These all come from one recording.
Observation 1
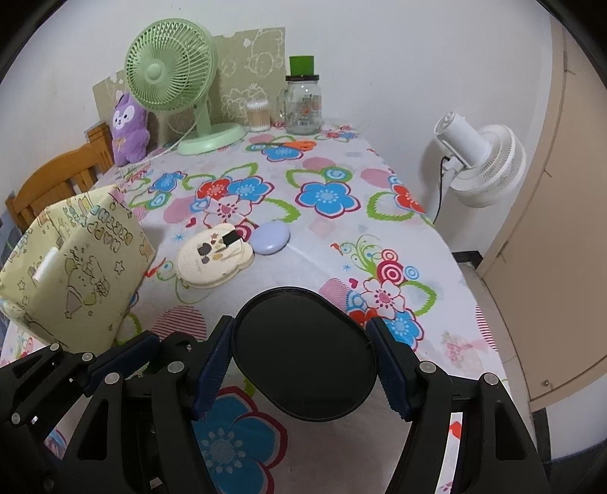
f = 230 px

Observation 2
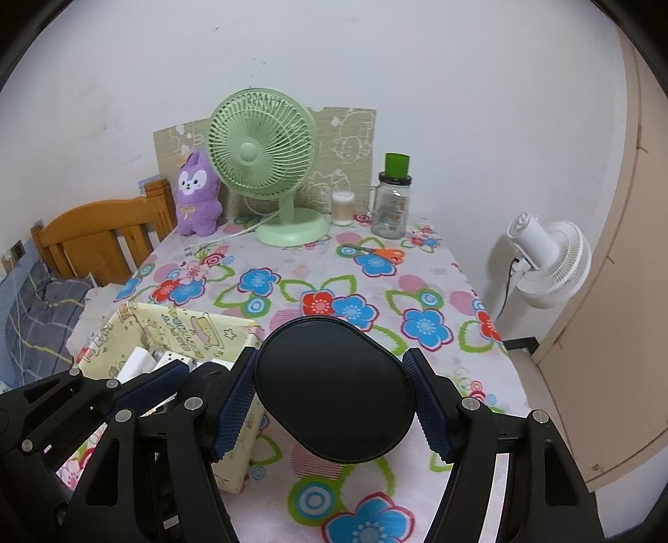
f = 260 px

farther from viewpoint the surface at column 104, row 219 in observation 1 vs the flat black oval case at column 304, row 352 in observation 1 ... surface at column 104, row 219 in observation 1
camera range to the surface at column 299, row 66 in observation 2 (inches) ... 16.9
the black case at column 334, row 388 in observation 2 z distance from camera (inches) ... 4.0
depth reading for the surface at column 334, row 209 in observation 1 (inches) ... 10.7
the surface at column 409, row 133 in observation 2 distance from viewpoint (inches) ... 21.1
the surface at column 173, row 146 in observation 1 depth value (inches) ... 18.3
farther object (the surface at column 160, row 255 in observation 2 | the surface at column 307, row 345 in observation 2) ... surface at column 160, row 255 in observation 2
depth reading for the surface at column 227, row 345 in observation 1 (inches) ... 4.0
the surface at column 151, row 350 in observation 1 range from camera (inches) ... 4.3
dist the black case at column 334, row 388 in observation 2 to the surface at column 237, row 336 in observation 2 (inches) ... 6.7
